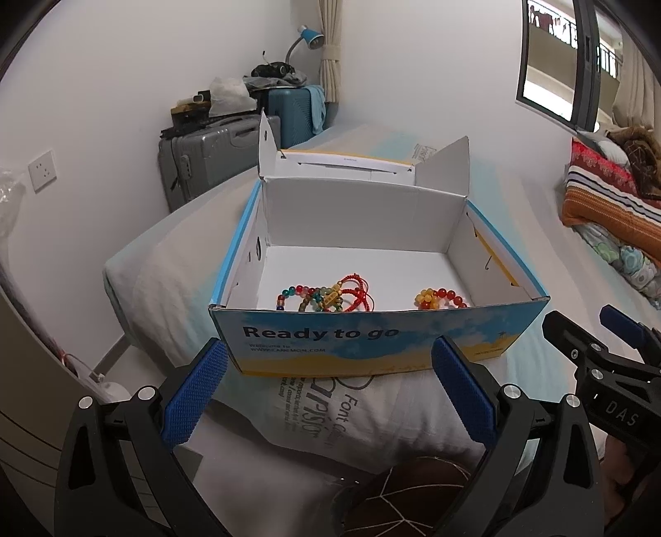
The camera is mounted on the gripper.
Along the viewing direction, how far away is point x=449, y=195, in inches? 14.4 inches
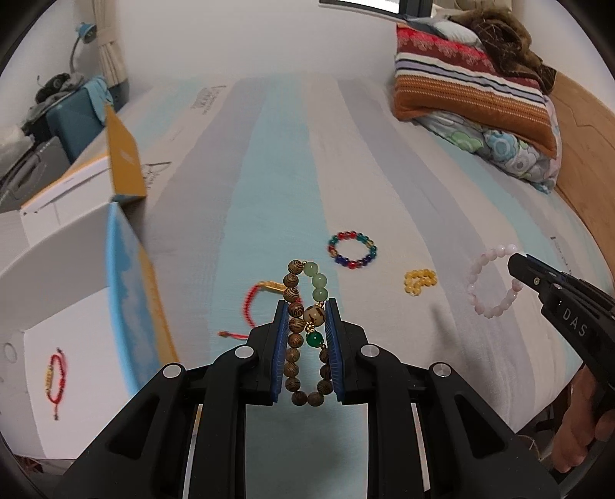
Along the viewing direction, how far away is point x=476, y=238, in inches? 14.0 inches
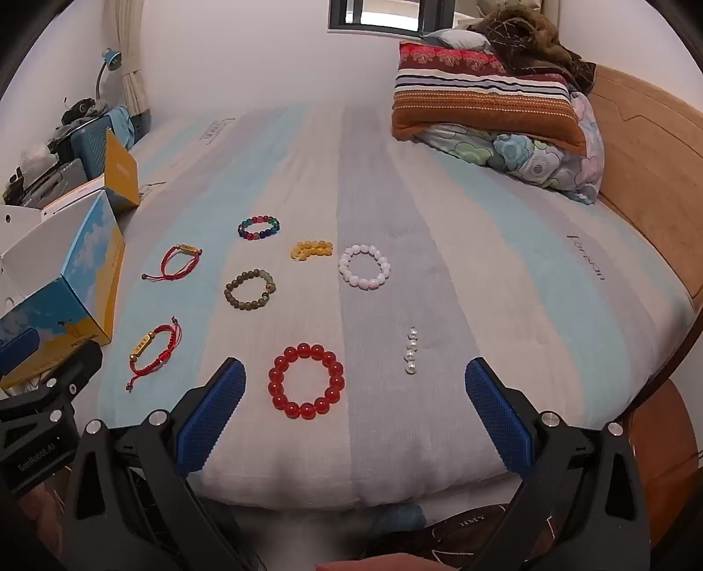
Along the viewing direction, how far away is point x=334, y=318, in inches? 11.4 inches
